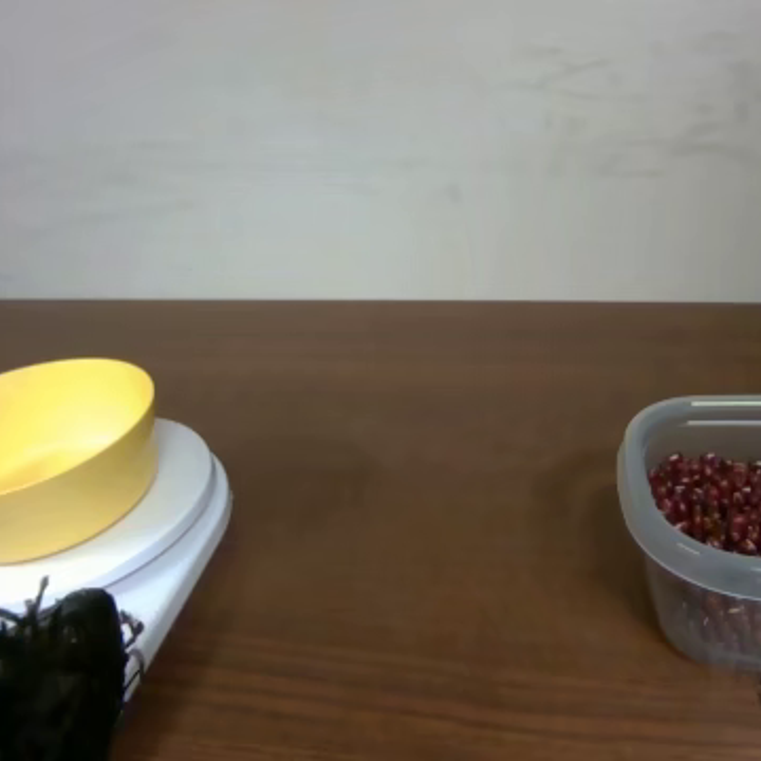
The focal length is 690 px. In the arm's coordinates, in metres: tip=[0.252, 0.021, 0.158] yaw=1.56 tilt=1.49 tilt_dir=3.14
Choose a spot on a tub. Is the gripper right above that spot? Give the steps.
Tub: at (740, 622)
Spot straight below the gripper: below the picture
Gap right in the picture: about 0.097 m
Gap up in the picture: about 0.114 m
Picture right, in the arm's axes = (cos(yaw), sin(yaw)) = (cos(1.56), sin(1.56)) = (0.011, 1.000)
Picture up, in the arm's axes = (-sin(yaw), cos(yaw)) = (-1.000, 0.011)
Move = gap right * picture right + gap up * picture up = 0.097 * (0.011, 1.000) + 0.114 * (-1.000, 0.011) = (-0.113, 0.098) m
Goal = tip + move = (0.252, 0.021) + (-0.113, 0.098) = (0.139, 0.119) m
Distance to move = sqrt((-0.113)^2 + 0.098^2) = 0.150 m
Lined up (within 0.02 m)? 0.150 >= 0.02, so no
